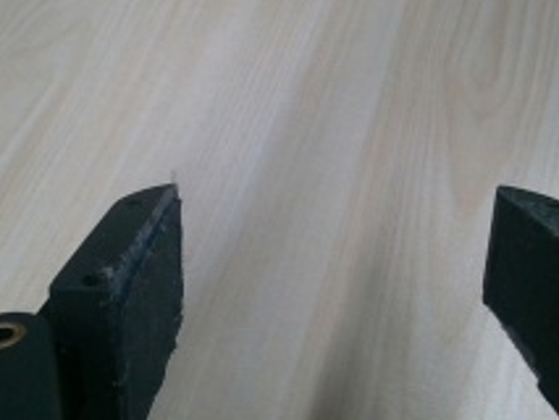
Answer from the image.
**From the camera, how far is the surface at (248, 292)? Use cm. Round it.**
Close to 17 cm.

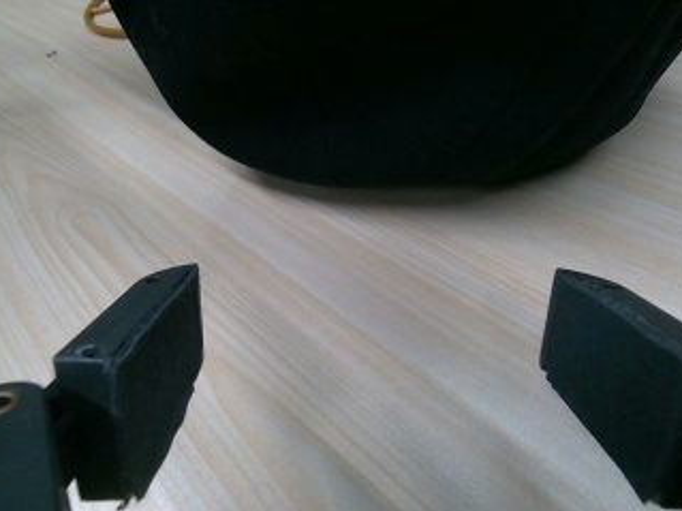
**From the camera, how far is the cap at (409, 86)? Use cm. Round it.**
Close to 14 cm.

